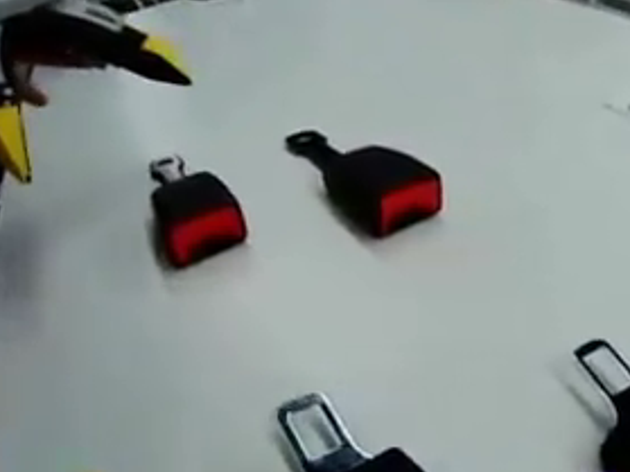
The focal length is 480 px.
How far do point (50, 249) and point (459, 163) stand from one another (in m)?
0.304

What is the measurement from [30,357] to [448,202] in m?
0.269

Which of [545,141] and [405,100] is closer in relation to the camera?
[545,141]

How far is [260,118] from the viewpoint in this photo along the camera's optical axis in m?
0.439

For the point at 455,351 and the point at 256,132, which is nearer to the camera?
the point at 455,351

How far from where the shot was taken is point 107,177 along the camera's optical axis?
0.390m

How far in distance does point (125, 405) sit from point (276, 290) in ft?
0.320

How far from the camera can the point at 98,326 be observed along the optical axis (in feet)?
0.790

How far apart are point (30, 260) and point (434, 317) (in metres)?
0.279

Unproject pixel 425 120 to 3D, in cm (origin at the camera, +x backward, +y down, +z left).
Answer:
(-39.7, -10.1, -9.5)

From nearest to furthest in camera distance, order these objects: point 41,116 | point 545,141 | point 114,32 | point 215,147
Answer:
1. point 114,32
2. point 545,141
3. point 215,147
4. point 41,116

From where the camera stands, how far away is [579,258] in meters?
0.238

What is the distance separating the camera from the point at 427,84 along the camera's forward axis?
1.551 feet

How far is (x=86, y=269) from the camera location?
28.3 centimetres

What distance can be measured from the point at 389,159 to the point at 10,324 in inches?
10.24

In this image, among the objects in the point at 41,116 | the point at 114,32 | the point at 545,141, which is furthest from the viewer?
the point at 41,116

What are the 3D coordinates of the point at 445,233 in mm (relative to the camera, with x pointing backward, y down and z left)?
(-268, -2, -76)

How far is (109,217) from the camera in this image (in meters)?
0.332

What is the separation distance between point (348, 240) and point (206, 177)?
0.103 m

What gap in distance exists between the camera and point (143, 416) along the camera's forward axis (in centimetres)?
19.1

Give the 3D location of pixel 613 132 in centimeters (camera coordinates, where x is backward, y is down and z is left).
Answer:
(-36.1, -9.9, -26.6)

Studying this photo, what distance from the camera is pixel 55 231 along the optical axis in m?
0.329

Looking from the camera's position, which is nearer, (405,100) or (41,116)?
(405,100)
